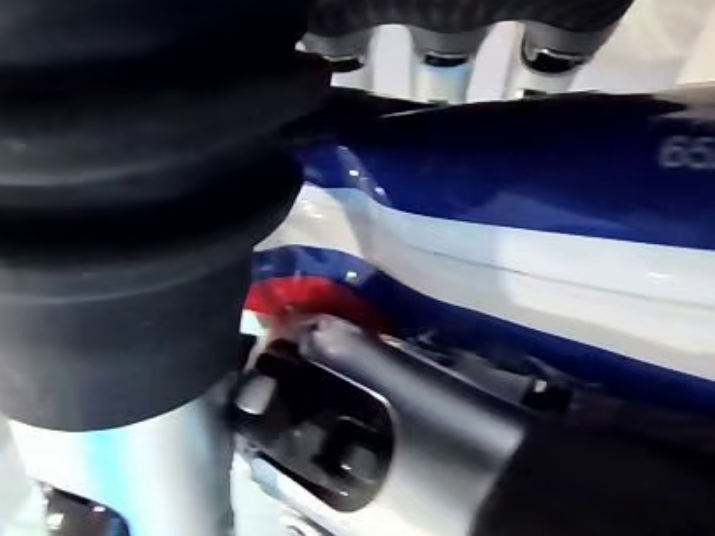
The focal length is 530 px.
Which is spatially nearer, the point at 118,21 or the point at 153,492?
the point at 118,21

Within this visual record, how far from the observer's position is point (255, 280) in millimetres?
104

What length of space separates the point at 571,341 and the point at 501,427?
0.052 ft

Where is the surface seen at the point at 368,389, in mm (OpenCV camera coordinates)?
(2, 19, 83)

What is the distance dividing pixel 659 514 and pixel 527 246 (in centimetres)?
3.6

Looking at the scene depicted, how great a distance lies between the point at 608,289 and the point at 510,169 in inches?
0.81

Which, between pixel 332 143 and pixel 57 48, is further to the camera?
pixel 332 143

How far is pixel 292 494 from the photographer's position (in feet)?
0.297

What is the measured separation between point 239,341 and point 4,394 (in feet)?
0.117

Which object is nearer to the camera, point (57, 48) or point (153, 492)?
point (57, 48)

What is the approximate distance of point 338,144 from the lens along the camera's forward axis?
90 millimetres

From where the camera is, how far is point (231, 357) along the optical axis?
0.089 metres

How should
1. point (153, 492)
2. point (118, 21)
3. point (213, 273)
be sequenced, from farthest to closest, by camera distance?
1. point (153, 492)
2. point (213, 273)
3. point (118, 21)

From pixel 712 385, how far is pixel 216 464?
0.264 ft

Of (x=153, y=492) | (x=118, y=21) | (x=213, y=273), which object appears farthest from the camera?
(x=153, y=492)

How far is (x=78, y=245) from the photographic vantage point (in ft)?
0.200

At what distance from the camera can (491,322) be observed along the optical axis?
0.273ft

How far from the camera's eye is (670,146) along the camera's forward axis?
0.189 feet

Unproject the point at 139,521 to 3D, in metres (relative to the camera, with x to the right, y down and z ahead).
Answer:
(-0.037, 0.044, 0.098)

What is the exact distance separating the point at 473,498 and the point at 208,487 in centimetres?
5.3

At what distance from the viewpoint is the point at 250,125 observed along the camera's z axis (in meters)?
0.061

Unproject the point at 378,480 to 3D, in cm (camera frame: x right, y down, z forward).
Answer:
(0.3, 3.1, 7.8)

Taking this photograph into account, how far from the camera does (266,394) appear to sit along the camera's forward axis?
0.301 ft
